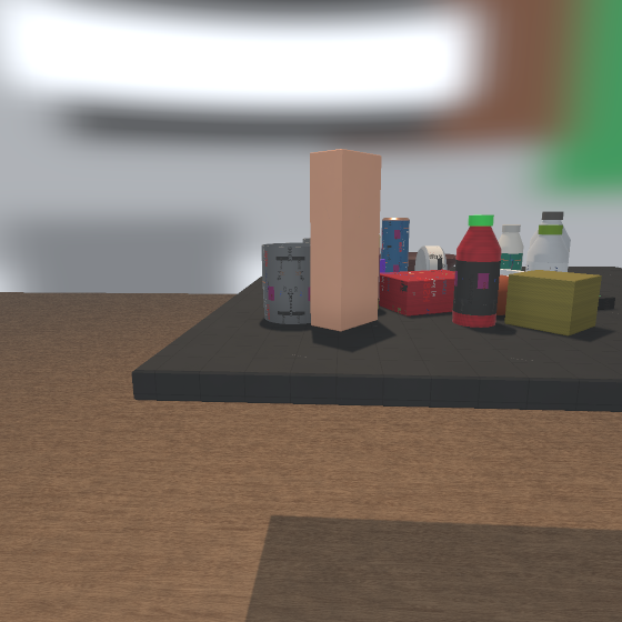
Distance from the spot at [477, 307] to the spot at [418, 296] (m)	0.091
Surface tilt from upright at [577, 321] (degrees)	0
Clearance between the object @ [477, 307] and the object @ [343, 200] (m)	0.099
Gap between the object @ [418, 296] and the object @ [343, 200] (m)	0.050
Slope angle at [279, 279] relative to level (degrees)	89
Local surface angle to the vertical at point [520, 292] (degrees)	0
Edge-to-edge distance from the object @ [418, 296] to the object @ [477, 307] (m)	0.037
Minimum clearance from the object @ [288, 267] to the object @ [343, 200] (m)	0.006
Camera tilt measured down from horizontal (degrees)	12
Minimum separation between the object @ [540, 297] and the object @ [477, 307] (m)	0.011
